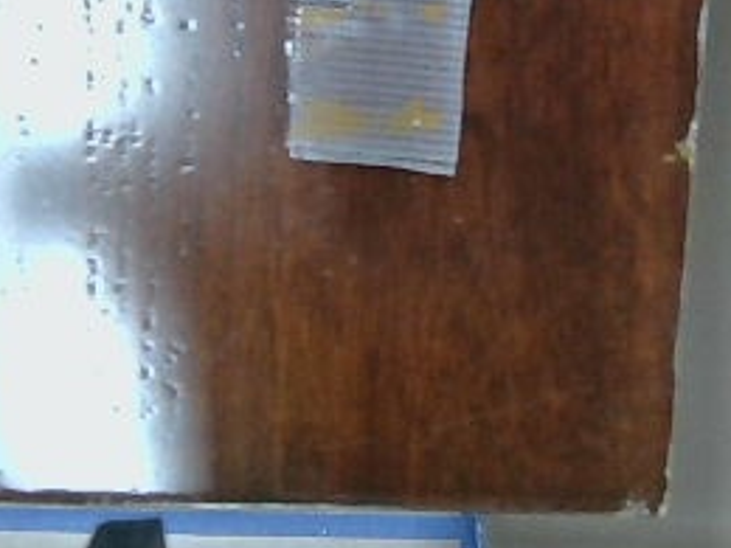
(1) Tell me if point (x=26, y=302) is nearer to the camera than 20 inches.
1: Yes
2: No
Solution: 1
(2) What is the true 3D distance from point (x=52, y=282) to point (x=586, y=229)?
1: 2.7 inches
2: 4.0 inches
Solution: 2
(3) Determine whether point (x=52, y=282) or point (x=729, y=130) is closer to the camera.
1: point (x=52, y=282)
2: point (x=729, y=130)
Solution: 1
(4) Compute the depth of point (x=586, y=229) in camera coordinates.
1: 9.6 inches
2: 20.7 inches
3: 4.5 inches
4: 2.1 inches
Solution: 1
